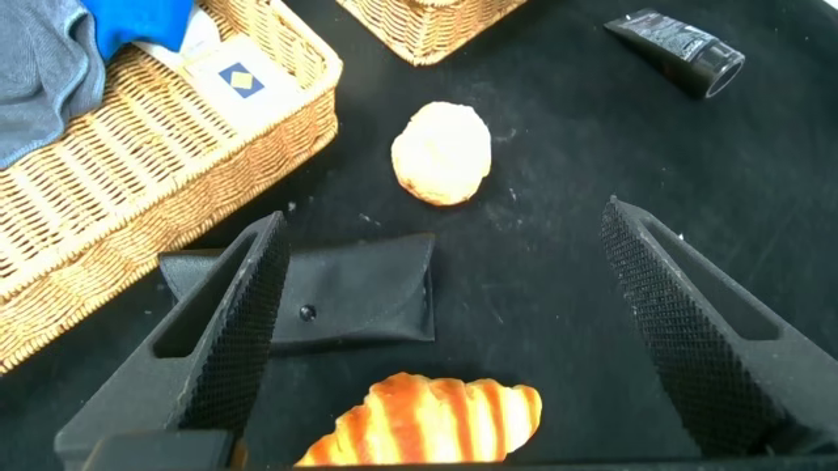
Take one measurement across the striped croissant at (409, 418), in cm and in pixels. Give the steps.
Actual span ≈ 12.4 cm
Endpoints: (337, 420), (540, 415)
Apparent span = √((540 - 337)² + (420 - 415)²) = 203 px
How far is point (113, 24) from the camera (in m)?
0.284
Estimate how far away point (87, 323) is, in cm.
26.2
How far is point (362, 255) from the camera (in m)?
0.269
